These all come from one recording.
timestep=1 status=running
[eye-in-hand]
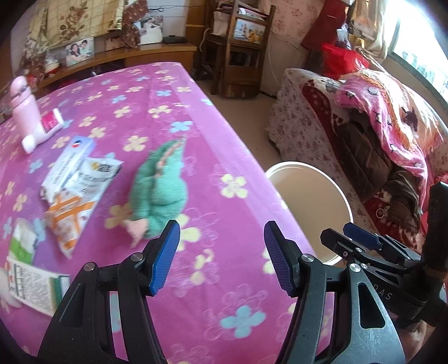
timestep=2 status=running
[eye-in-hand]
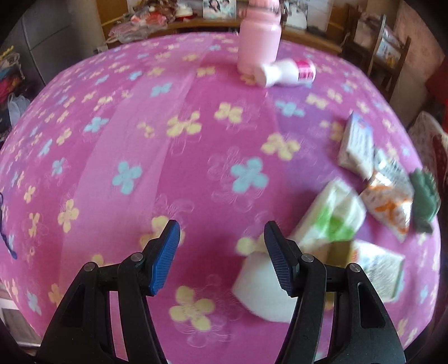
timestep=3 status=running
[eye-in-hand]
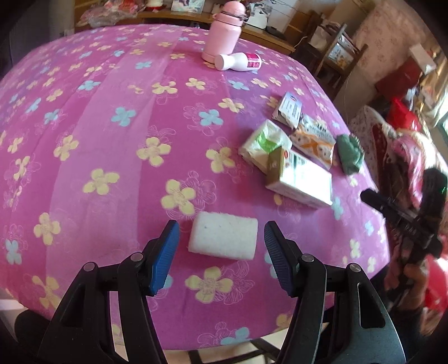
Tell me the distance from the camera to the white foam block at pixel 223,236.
Around 14.1 centimetres
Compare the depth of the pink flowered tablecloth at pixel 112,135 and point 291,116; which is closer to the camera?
The pink flowered tablecloth at pixel 112,135
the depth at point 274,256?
Around 9.3 centimetres
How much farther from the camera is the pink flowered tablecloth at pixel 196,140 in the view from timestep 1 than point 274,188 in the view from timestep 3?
7.0 centimetres
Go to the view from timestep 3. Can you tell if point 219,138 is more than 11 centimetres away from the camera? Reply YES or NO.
YES
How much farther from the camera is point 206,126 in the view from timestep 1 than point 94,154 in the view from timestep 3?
13.5 centimetres
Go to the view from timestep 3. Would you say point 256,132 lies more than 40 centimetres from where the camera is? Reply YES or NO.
NO
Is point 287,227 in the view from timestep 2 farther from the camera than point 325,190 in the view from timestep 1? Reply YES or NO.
NO
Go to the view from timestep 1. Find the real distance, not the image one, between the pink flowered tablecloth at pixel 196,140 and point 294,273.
Around 24.3 centimetres
